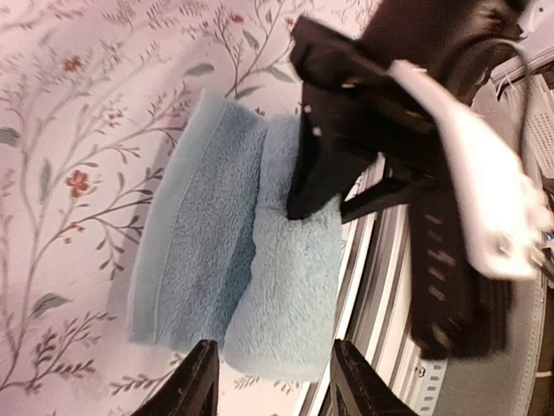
> Set the gripper width for the light blue towel at x=212, y=227: how wide is it? Tell me briefly.
The light blue towel at x=212, y=227 is approximately 11.0 centimetres in width.
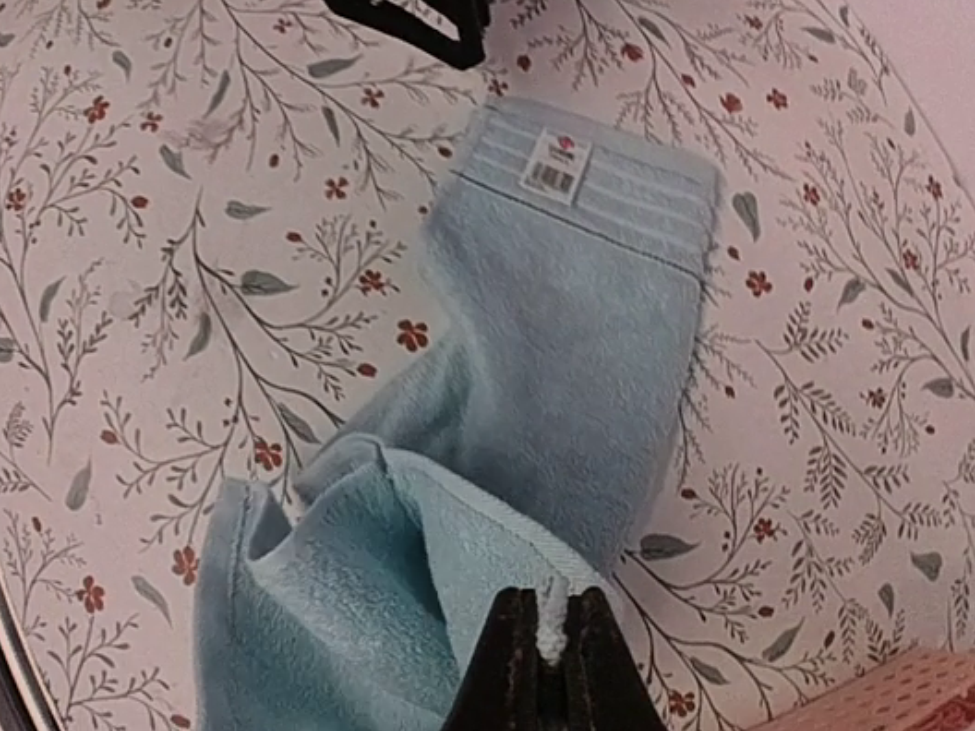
> Set the gripper width for the white barcode label: how wide is it? Tell me briefly.
The white barcode label is approximately 3.1 centimetres in width.
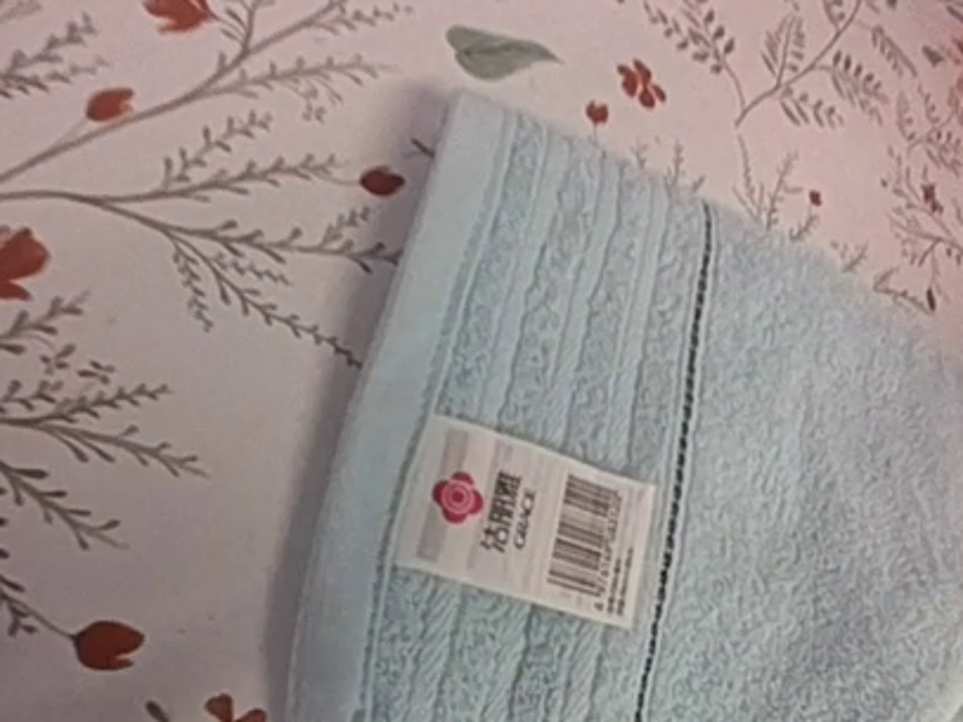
> Set the gripper width for the white tag: how wide is it? Tell me briefly.
The white tag is approximately 2.9 centimetres in width.
